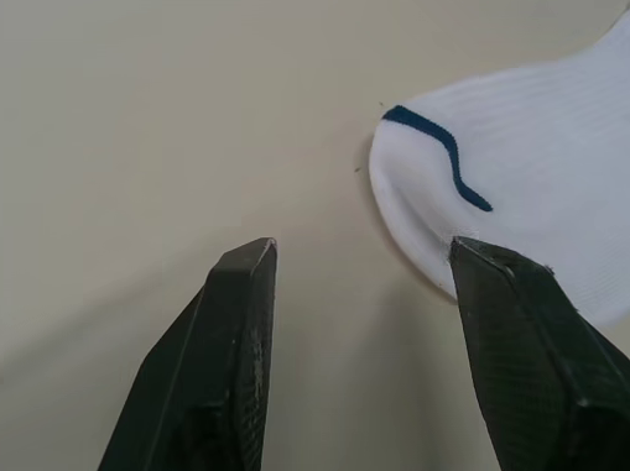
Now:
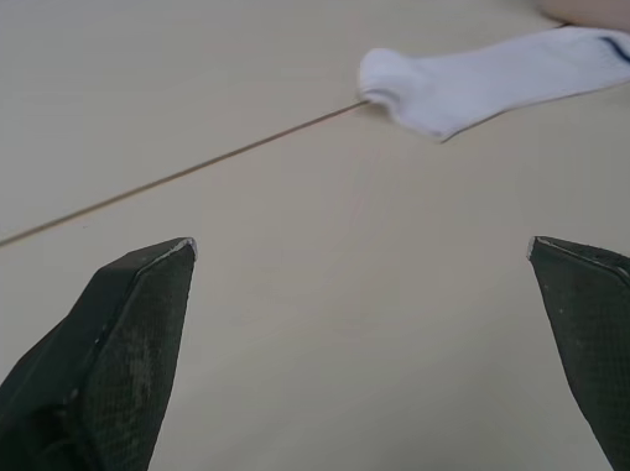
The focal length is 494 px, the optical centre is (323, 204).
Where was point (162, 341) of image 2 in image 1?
on the gripper
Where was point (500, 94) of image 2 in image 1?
out of view
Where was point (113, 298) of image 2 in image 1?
on the gripper
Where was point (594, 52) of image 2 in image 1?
out of view
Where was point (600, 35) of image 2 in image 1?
out of view
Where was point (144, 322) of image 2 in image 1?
on the gripper
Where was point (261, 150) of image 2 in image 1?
out of view
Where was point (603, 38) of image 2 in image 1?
out of view
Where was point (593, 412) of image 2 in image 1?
on the gripper
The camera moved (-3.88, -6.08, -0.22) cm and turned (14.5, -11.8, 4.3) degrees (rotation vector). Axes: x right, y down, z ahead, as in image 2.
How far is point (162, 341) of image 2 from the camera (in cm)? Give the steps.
Match in image 1: it moves with the camera, so can't triangulate
Depth by eye ≈ 8.0 cm
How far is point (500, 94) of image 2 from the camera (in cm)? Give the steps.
Match in image 1: out of view, so can't triangulate
Depth by eye ≈ 32.3 cm
